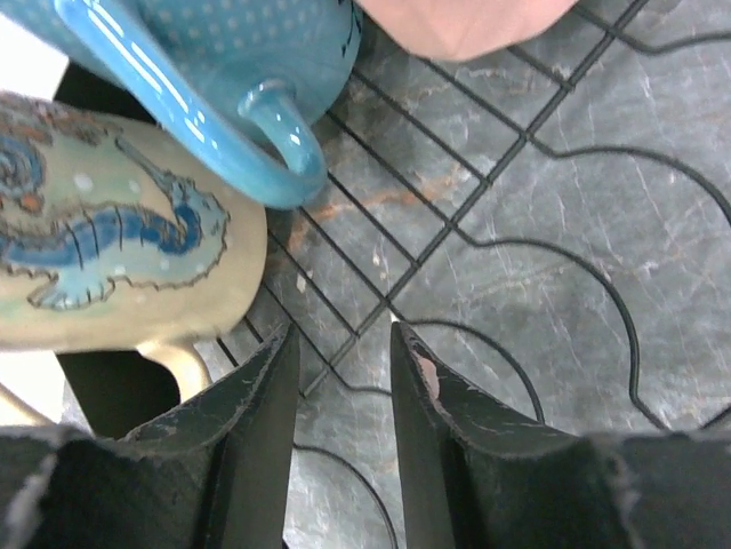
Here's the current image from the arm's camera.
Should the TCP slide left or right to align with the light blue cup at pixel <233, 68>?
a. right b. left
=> b
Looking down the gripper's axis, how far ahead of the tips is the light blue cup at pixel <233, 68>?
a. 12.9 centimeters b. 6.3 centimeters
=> b
